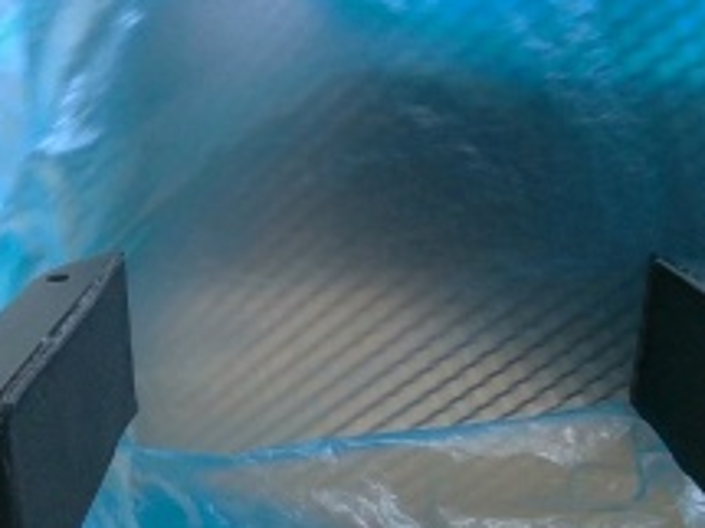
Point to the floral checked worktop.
no floral checked worktop visible
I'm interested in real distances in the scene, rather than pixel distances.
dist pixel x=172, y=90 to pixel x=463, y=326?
5.5 cm
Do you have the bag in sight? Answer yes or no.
yes
